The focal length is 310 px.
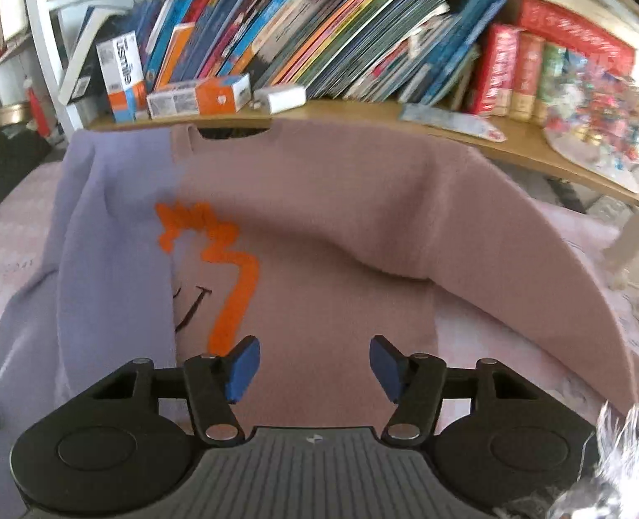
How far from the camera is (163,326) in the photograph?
18.2 centimetres

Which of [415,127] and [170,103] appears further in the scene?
[170,103]

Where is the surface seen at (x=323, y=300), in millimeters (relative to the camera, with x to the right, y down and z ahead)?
(3, 26, 197)

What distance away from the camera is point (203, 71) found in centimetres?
36.7

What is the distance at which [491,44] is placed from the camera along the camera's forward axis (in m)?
0.26

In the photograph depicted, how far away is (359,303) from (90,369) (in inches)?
7.40

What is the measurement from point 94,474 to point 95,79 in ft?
1.85

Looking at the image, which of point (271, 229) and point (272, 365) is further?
point (271, 229)

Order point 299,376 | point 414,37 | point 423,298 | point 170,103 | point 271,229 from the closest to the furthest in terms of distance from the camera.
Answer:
point 299,376, point 423,298, point 271,229, point 414,37, point 170,103

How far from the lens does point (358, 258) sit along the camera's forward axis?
0.699ft

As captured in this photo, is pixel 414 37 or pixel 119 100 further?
pixel 119 100

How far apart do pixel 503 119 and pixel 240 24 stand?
38.2cm

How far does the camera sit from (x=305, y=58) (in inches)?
13.34

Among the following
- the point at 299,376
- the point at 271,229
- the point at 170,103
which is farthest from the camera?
the point at 170,103

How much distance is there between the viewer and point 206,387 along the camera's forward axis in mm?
73

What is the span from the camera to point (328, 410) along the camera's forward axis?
0.15 meters

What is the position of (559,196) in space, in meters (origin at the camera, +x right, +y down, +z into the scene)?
(0.428, -0.116, 0.420)

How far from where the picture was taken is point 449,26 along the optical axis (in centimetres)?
26.8

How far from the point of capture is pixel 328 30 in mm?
309

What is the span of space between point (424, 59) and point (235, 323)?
0.36 metres

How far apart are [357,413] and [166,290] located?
0.15m

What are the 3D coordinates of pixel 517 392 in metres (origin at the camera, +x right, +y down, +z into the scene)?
(0.053, 0.035, 0.065)

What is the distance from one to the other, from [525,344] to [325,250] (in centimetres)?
15.8
